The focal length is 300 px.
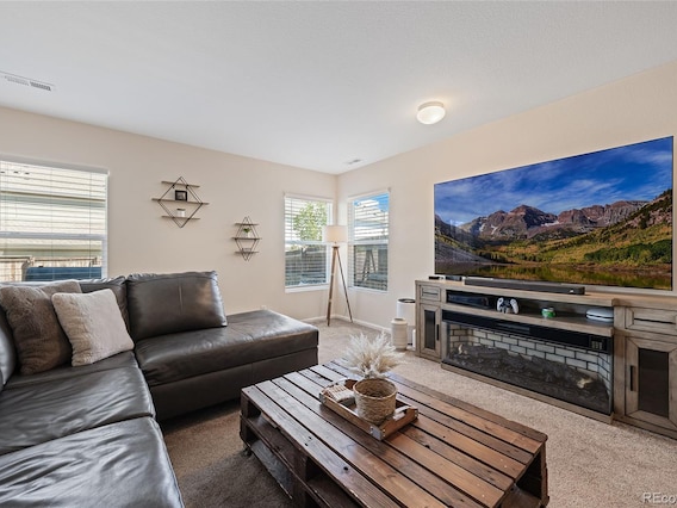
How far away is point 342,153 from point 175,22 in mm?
2458

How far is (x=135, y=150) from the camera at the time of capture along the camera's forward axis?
10.9ft

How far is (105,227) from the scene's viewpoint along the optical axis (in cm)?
318

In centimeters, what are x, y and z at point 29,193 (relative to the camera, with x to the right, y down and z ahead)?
(-298, -58, 284)

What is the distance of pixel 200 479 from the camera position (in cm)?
152

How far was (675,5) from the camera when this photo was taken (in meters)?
1.63

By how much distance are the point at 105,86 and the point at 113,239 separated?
154cm

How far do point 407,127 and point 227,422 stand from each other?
10.3 feet

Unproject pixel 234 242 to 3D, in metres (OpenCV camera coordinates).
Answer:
(-1.42, -0.16, 4.03)

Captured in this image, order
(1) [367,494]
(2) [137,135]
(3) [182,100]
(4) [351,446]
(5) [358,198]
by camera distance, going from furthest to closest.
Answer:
(5) [358,198], (2) [137,135], (3) [182,100], (4) [351,446], (1) [367,494]

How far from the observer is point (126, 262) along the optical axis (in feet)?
10.7

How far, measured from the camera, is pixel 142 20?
174 cm

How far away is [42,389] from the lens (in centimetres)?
148

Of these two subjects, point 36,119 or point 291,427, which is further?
point 36,119

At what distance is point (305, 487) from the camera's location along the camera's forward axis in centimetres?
118

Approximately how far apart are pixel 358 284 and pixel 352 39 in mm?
3419

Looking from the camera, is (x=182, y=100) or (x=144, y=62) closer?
(x=144, y=62)

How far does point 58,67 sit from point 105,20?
786 millimetres

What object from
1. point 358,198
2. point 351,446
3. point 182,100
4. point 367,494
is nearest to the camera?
point 367,494

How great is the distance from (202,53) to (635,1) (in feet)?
8.51

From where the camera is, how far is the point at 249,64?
2.14m

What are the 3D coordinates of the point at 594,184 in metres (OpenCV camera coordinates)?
(2.00, -0.55, 2.31)

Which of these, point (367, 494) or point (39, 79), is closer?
point (367, 494)
